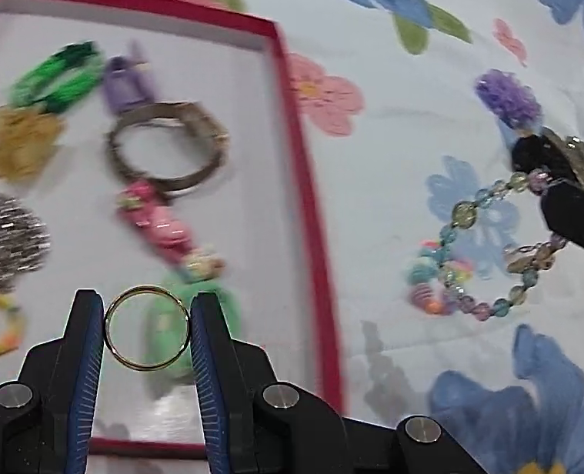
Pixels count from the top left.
depth of the red tray seen at (301, 173)
Use a full sentence.
Answer: Measured from the camera, the red tray seen at (301, 173) is 261 millimeters away.
Which has the larger distance to the camera, the surface at (377, 360) or the silver brooch seen at (0, 246)? Use a full sentence.
Answer: Comparing the surface at (377, 360) with the silver brooch seen at (0, 246), the object at greater depth is the surface at (377, 360).
Can you tell how far the purple clip seen at (129, 81) is from the camera? Use a full sentence.
Answer: The range from the camera to the purple clip seen at (129, 81) is 261 millimeters.
Please tell me the depth of the surface at (238, 115) as seen from the camera. Use a full sentence.
Answer: In this image, the depth of the surface at (238, 115) is roughly 297 millimeters.
Less than 600 millimeters from the camera: is that where the surface at (450, 198) is? Return a boolean.
Answer: True
What margin of depth does the surface at (525, 197) have over the surface at (62, 445)? Use a full sentence.
Answer: Along the viewing axis, the surface at (525, 197) lies beyond the surface at (62, 445) by 344 millimeters.
If I drew a straight line from the purple clip seen at (129, 81) to the surface at (238, 115), how long would it be? Use a full sentence.
Answer: As the crow flies, the purple clip seen at (129, 81) to the surface at (238, 115) is 73 millimeters.
Using depth, how far is the red tray seen at (301, 173) from the silver brooch seen at (0, 246)? Use a full sentence.
Answer: The vector from the red tray seen at (301, 173) to the silver brooch seen at (0, 246) has a length of 160 millimeters.
